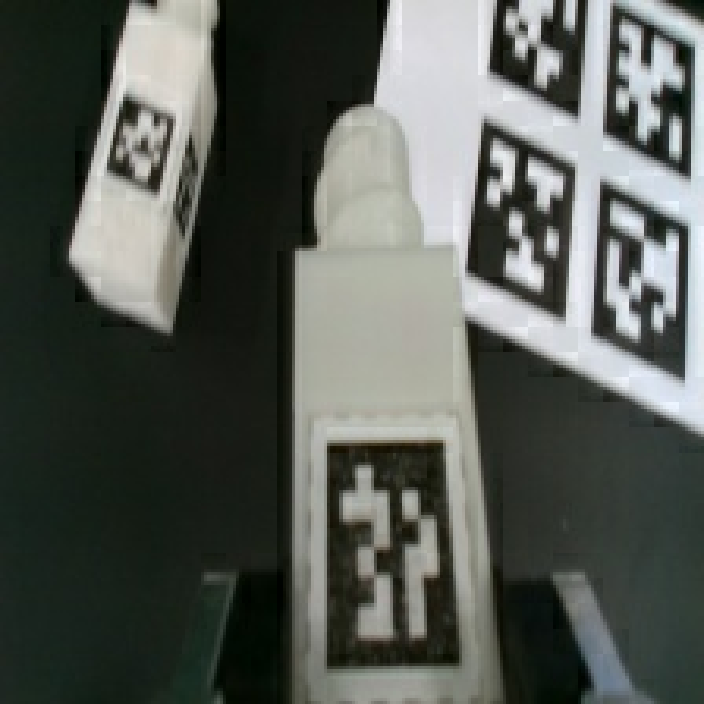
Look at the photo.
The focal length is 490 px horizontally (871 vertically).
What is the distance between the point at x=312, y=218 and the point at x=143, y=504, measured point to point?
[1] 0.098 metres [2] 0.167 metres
1
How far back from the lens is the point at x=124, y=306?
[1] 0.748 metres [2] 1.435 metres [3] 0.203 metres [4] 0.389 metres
3
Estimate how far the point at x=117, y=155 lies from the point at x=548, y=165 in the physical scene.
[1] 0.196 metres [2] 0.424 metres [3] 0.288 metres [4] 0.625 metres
1
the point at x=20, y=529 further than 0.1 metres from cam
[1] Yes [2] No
1
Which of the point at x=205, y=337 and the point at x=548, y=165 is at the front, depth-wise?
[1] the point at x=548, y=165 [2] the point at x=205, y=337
2
